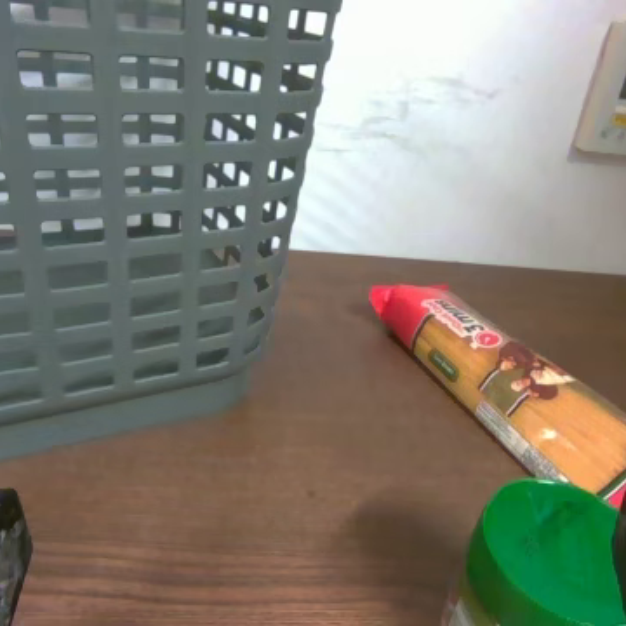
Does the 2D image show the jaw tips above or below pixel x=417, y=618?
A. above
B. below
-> A
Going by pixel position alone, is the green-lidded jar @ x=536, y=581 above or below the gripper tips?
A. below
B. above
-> A
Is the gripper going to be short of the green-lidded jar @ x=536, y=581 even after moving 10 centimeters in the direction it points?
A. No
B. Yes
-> A
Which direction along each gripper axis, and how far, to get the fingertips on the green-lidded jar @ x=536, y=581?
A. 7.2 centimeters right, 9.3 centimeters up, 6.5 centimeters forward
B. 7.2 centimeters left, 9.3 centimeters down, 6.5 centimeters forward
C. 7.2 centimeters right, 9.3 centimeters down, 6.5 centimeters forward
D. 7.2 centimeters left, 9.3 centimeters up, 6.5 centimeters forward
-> C
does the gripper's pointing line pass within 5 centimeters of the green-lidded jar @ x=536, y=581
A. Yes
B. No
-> B
